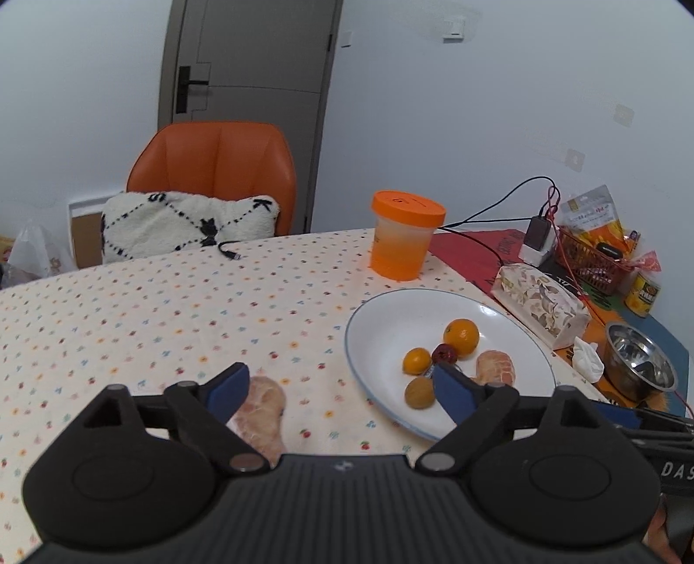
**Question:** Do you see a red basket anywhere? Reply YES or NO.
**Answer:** YES

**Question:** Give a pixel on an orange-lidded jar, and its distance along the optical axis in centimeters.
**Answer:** x=406, y=236, 42.7 cm

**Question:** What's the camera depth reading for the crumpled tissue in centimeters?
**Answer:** 30.6 cm

